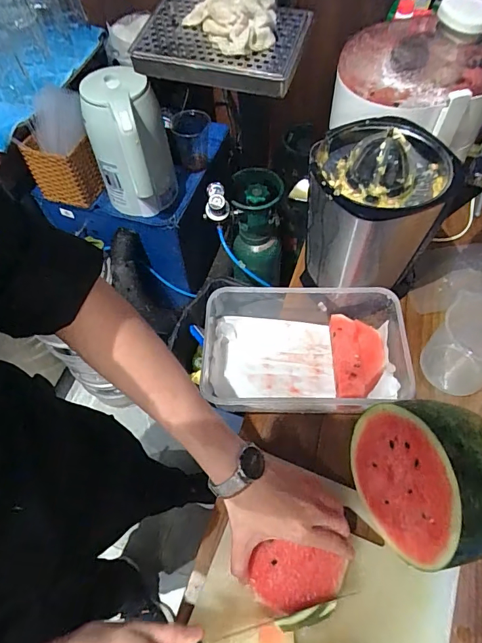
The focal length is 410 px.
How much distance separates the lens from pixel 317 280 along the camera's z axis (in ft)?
2.04

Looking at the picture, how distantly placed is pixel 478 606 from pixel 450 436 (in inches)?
8.72

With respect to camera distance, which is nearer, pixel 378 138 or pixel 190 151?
pixel 378 138

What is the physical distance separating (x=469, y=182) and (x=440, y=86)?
186 mm

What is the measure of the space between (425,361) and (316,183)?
0.926 ft

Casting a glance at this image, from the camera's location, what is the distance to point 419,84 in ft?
1.75

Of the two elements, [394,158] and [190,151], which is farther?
[190,151]

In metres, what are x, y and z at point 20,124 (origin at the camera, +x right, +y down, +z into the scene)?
(-0.489, -0.435, 0.913)

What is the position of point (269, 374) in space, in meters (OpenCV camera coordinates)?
(0.040, 0.074, 0.577)

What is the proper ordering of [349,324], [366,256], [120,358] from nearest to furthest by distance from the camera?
[120,358], [366,256], [349,324]

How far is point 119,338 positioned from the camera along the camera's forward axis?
344mm

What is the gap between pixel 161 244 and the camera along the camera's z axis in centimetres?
104.0

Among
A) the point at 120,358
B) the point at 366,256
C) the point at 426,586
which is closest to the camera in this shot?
the point at 120,358

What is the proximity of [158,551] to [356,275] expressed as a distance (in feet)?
3.29

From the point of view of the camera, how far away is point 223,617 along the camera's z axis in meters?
0.43

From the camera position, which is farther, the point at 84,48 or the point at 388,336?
the point at 84,48

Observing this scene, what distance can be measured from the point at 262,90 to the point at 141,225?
494 millimetres

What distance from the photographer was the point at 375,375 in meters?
0.53

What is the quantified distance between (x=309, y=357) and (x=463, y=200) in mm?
272

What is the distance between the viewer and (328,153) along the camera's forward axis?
0.53m

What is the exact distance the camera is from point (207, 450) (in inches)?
15.01

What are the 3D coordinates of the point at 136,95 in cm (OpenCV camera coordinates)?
(-19.7, -42.6, 77.6)

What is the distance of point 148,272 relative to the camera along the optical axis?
1.10 metres
